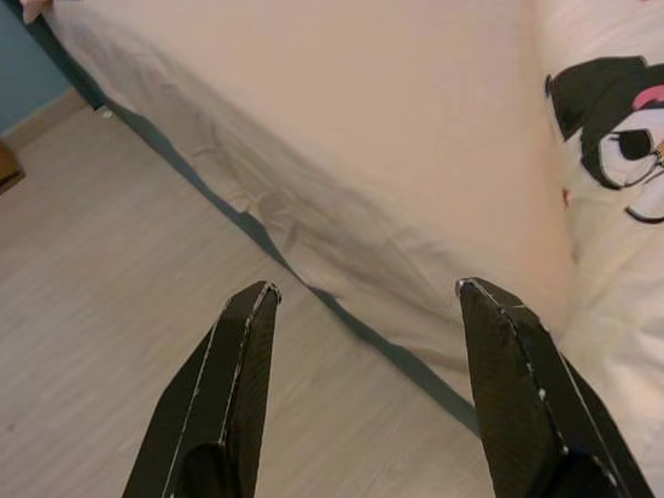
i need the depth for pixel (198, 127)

From the lens, pixel (198, 127) is about 0.70 m away.

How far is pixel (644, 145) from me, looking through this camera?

The camera sees pixel (644, 145) at a depth of 0.28 m.

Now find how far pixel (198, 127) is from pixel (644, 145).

The actual distance between pixel (644, 145) and pixel (198, 127) is close to 0.57 m.

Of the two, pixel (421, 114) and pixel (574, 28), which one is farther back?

Looking at pixel (421, 114) and pixel (574, 28), the one further back is pixel (421, 114).

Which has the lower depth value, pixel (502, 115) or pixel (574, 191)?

Comparing how far pixel (502, 115) and pixel (574, 191) are from the camera, the nearer is pixel (574, 191).

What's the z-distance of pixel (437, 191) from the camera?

The picture puts pixel (437, 191) at a depth of 0.42 m.

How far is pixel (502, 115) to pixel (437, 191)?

Going straight from pixel (502, 115) to pixel (437, 191) covers 0.10 m.

